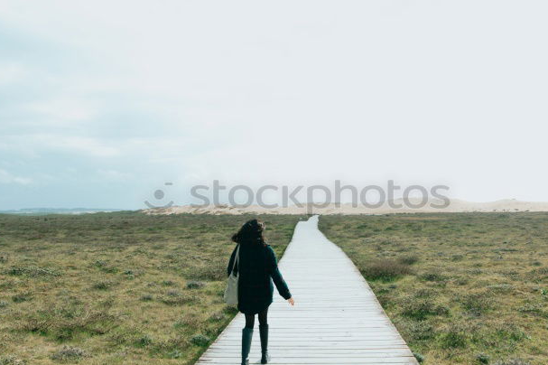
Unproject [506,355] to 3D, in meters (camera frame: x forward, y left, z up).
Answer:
(8.54, -4.96, -3.70)

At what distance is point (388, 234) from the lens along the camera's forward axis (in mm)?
36710

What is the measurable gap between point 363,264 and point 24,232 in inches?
1441

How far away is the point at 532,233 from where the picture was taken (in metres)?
33.6

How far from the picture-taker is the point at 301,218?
69.8 metres

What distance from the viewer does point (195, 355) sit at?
9196mm

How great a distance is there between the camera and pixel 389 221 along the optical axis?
54990mm

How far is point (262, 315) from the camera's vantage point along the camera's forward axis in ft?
22.2

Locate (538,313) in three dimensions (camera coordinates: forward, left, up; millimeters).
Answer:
(11422, -7560, -3744)

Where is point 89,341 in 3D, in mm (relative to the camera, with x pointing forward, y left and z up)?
(10371, 4458, -3897)

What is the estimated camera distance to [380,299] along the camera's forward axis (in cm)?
1331

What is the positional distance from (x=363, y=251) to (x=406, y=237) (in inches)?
403

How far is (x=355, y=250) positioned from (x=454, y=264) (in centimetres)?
684

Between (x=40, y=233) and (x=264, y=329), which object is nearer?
(x=264, y=329)

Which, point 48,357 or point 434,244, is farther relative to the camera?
point 434,244

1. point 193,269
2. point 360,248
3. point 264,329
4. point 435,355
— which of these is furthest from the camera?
point 360,248

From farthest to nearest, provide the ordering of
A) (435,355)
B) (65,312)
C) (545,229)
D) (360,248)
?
(545,229)
(360,248)
(65,312)
(435,355)

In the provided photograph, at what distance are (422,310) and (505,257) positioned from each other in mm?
12299

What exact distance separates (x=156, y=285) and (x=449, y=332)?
10756 mm

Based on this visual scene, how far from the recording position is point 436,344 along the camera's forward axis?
9233 mm

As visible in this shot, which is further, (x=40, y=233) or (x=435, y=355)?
(x=40, y=233)

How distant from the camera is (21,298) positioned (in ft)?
47.8

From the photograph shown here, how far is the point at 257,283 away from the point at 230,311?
6.20 m
